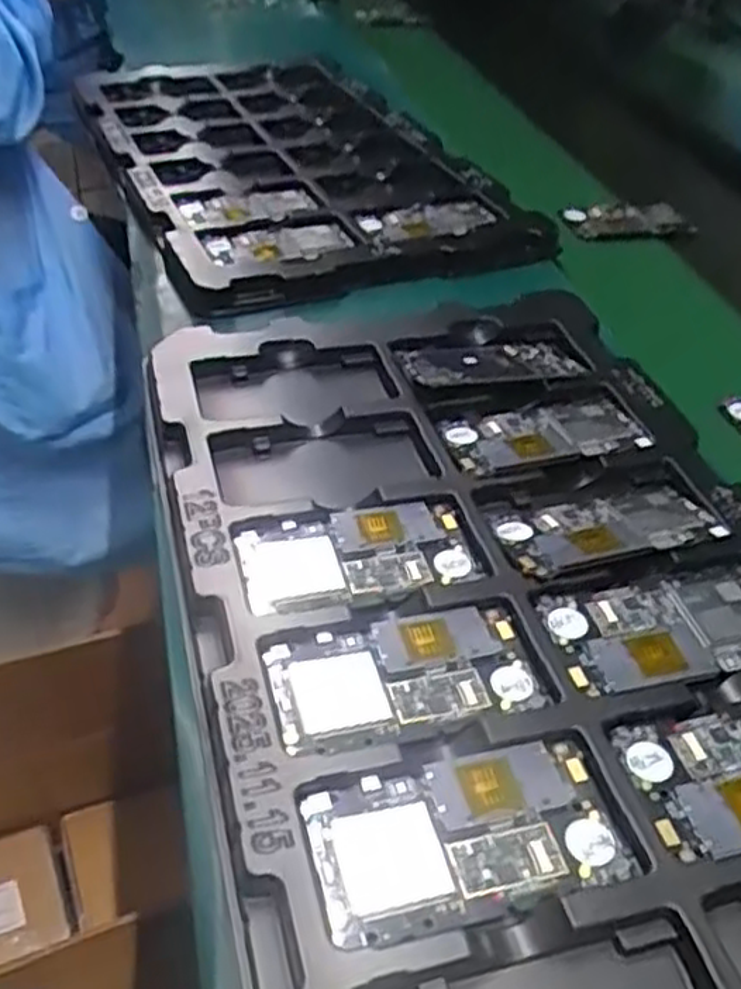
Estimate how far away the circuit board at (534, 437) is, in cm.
58.0
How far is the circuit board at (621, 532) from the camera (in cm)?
51.5
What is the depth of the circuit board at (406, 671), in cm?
43.3
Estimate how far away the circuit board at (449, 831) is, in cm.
37.4
